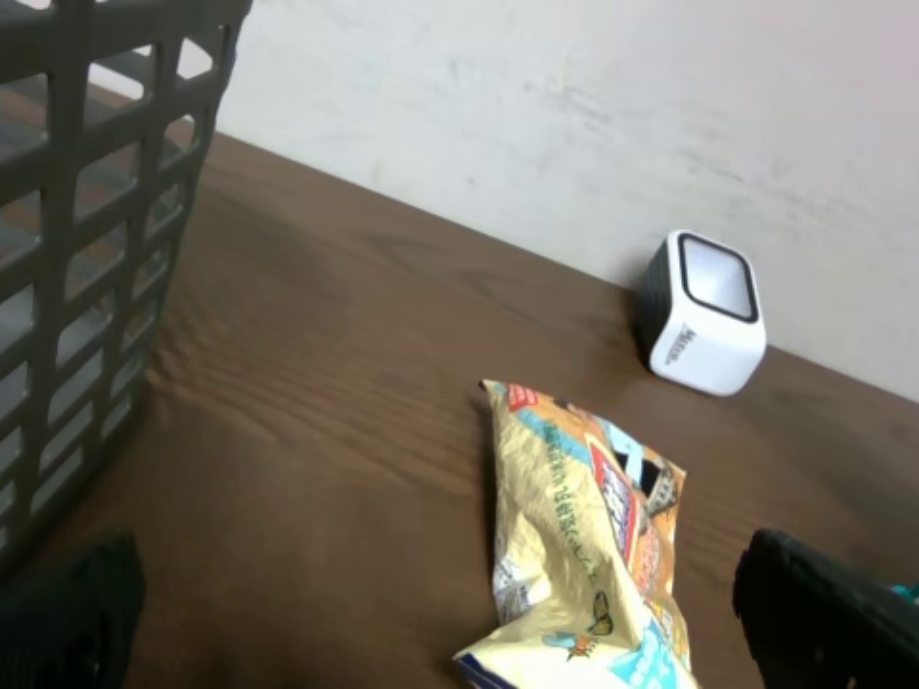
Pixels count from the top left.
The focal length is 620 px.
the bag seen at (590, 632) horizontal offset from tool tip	5.5 centimeters to the right
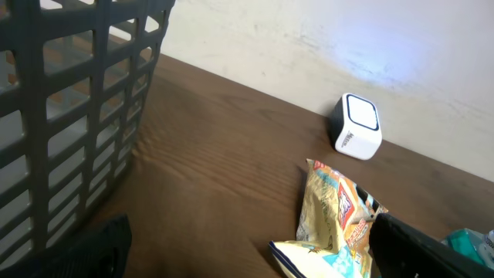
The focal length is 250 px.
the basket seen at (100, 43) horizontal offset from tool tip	7.0 centimeters to the left
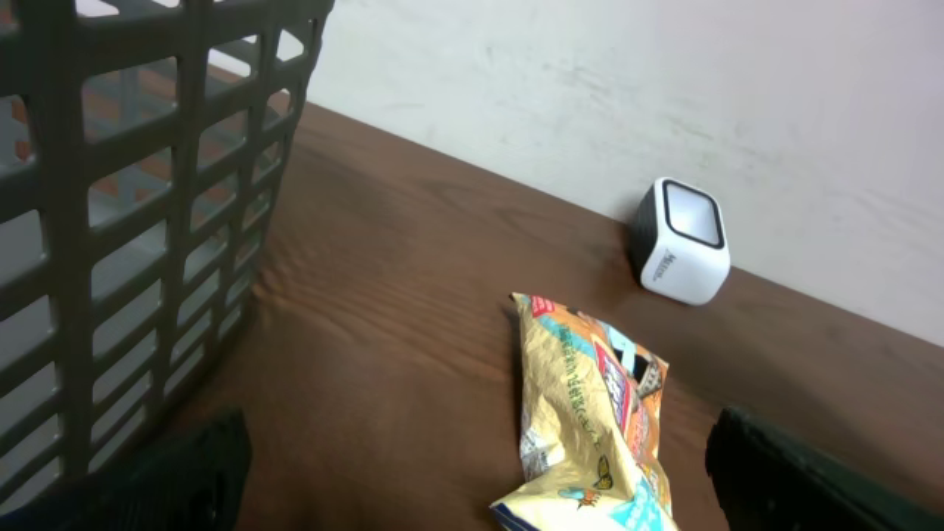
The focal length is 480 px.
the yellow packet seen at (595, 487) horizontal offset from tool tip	5.5 centimeters to the right
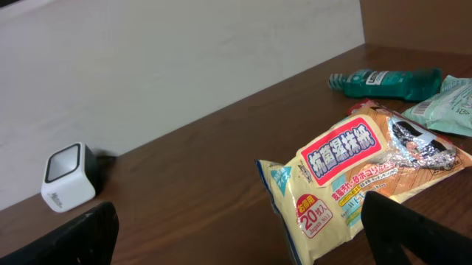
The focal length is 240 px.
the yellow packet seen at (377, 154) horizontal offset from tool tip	15.4 centimeters to the right
